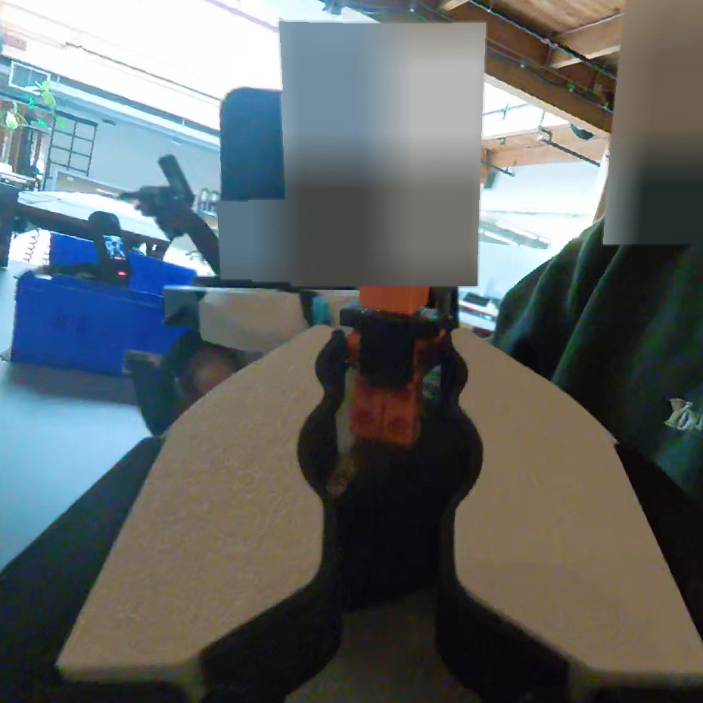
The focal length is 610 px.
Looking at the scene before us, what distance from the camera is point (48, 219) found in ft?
6.842

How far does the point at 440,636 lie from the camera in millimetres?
76

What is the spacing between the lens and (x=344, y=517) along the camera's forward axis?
1.183ft

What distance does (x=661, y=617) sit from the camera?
6.4cm

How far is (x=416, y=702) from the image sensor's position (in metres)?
0.274

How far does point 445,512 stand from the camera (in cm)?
39.0

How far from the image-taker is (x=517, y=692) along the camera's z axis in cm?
6.6
